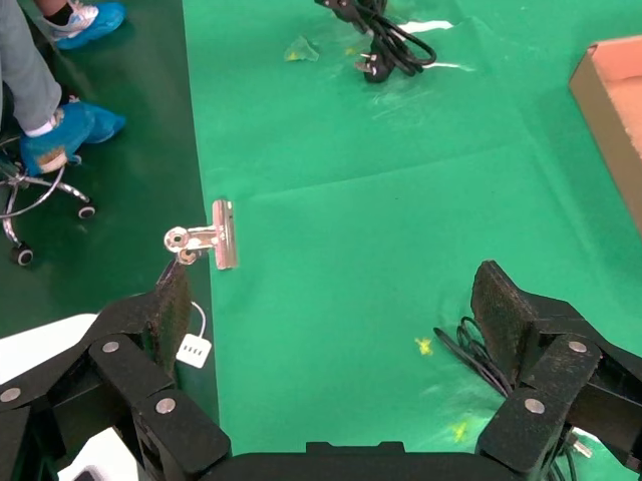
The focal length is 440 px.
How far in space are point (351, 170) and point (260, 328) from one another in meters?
0.176

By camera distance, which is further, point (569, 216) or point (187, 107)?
point (187, 107)

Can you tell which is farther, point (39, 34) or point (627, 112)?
point (39, 34)

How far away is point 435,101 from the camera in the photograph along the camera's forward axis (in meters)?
0.461

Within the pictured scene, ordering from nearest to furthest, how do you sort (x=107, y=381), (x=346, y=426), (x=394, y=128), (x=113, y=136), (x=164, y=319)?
(x=107, y=381)
(x=164, y=319)
(x=346, y=426)
(x=394, y=128)
(x=113, y=136)

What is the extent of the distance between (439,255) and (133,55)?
5.126 feet

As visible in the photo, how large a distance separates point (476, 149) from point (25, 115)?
3.628 feet

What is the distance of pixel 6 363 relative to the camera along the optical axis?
978mm

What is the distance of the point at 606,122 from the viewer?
1.330 feet

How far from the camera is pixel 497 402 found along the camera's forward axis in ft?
1.115

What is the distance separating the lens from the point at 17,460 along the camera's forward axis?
70 mm

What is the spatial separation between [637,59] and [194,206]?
3.540 ft

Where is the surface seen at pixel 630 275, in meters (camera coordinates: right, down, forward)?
(0.257, 0.029, 0.373)

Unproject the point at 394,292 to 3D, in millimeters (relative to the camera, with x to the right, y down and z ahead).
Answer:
(63, 44, 379)

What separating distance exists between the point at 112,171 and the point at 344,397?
1.234 m

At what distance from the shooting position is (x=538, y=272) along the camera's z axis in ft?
1.243

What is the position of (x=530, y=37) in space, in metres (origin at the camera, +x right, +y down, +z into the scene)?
(0.230, -0.224, 0.492)

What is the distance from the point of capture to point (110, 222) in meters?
1.251

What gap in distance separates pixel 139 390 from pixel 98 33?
1832 millimetres

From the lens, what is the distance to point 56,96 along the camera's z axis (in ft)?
3.585

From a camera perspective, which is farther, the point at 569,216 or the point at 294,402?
the point at 569,216

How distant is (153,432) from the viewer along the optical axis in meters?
0.075

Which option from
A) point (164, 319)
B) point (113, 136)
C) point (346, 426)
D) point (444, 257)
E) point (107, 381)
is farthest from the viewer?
point (113, 136)
